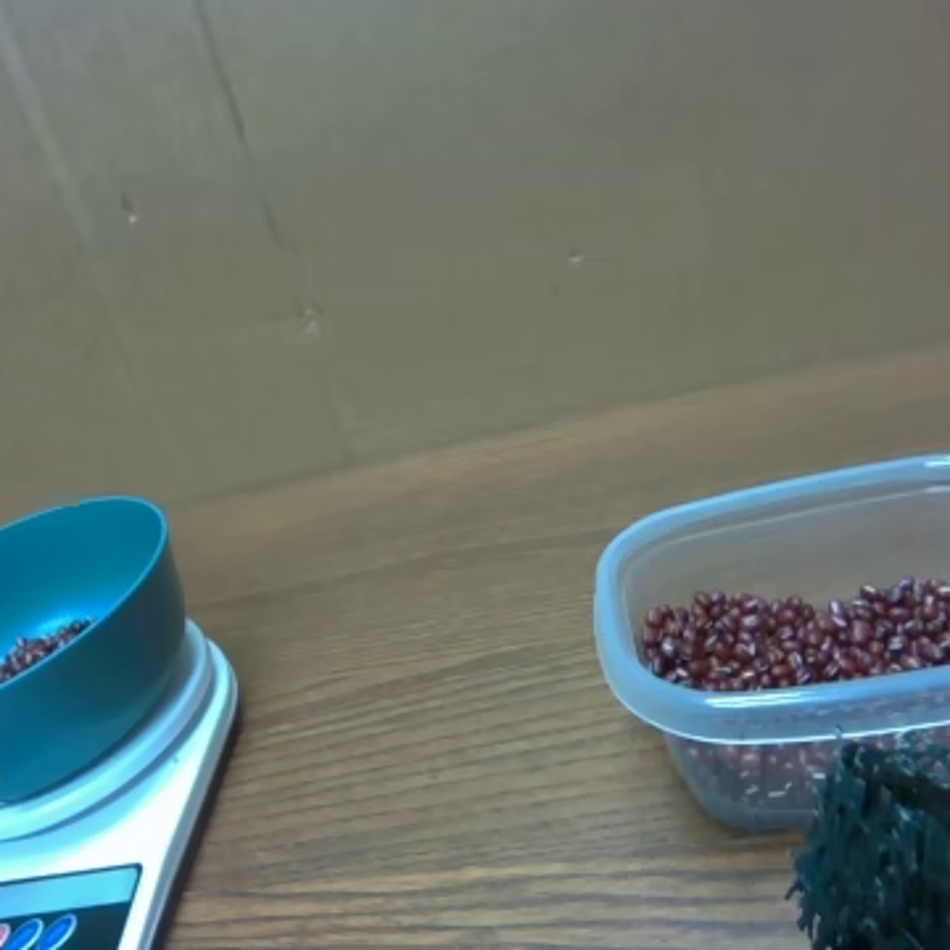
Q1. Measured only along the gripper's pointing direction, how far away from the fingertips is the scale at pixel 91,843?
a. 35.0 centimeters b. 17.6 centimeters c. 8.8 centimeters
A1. b.

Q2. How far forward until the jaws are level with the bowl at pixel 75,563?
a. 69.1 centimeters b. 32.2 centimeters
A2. b.

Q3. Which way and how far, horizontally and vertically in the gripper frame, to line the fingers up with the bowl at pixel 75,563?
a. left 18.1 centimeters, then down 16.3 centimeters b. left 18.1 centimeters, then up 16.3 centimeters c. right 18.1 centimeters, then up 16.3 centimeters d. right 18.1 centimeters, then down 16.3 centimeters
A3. a.

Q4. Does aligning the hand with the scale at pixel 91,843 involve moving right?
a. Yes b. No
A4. b.

